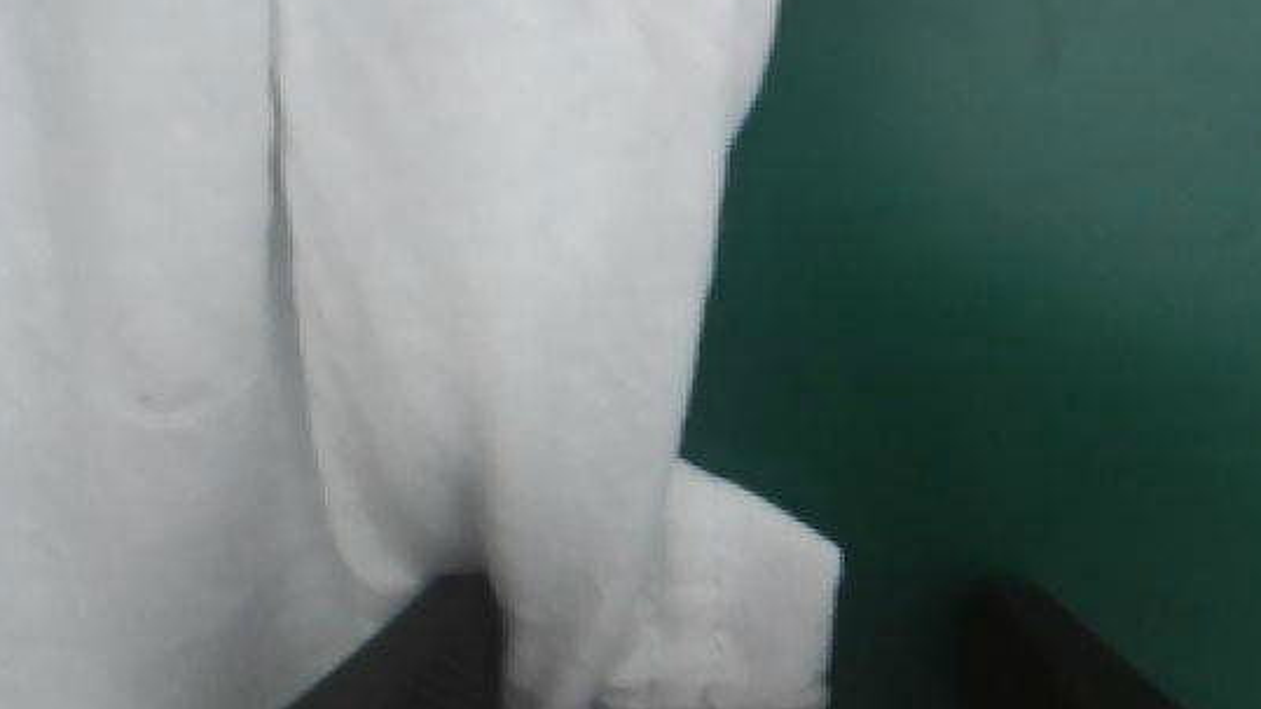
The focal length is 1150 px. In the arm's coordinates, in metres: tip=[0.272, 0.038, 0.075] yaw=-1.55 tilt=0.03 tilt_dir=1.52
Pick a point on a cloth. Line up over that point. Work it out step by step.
Cloth: at (354, 132)
Going straight down, the gripper lands at: (735, 661)
Offset right in the picture ≈ -0.035 m
Offset up in the picture ≈ 0.055 m
Picture right, in the arm's axes = (cos(yaw), sin(yaw)) = (cos(-1.55), sin(-1.55)) = (0.021, -1.000)
Picture up, in the arm's axes = (-sin(yaw), cos(yaw)) = (1.000, 0.021)
Move = offset right * picture right + offset up * picture up = -0.035 * (0.021, -1.000) + 0.055 * (1.000, 0.021) = (0.054, 0.036) m
Target = tip + move = (0.272, 0.038) + (0.054, 0.036) = (0.326, 0.074) m
Distance to move = sqrt(0.054^2 + 0.036^2) = 0.065 m
Lined up before moving (within 0.02 m)? 0.065 >= 0.02, so no
